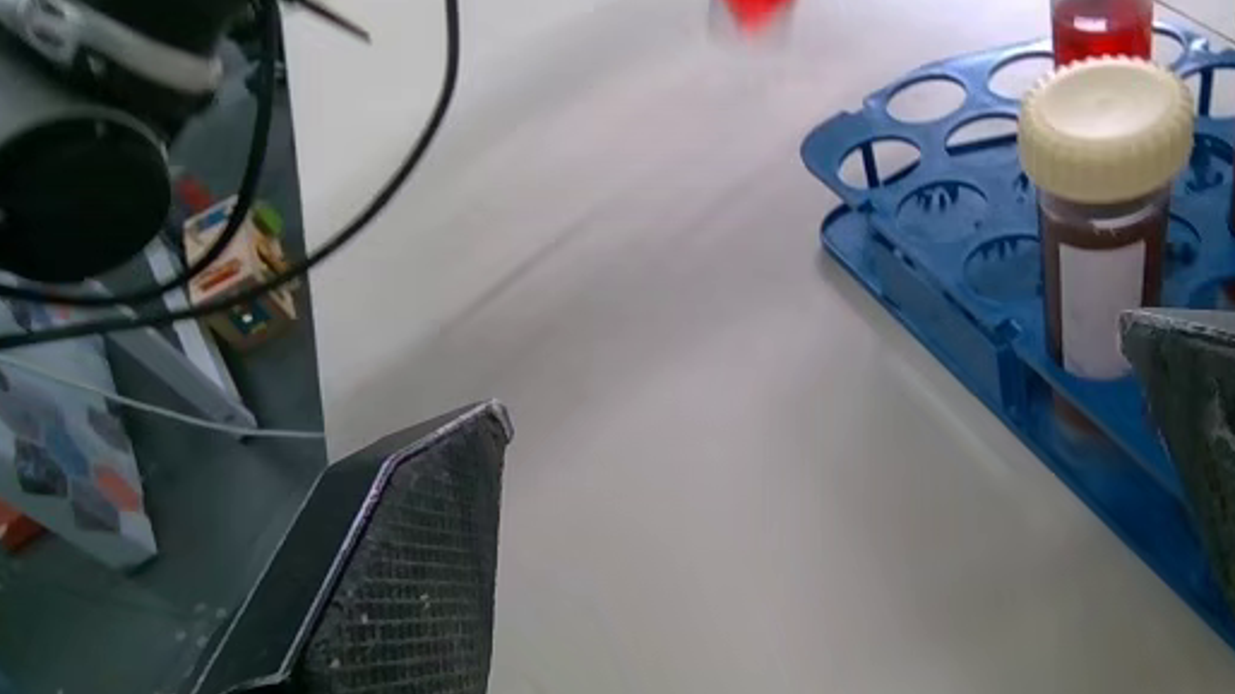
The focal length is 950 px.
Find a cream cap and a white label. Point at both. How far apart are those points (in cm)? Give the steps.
Cream cap: at (1108, 128), depth ≈ 18.9 cm
White label: at (1101, 279), depth ≈ 21.2 cm
Offset across the image ≈ 2.9 cm
Depth offset = 21.2 − 18.9 = 2.3 cm
Total distance = √(offset across the image² + depth offset²) = √(2.9² + 2.3²) = 3.7 cm
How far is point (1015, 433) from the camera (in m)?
0.282
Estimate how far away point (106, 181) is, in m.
0.300
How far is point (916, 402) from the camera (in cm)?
30.4
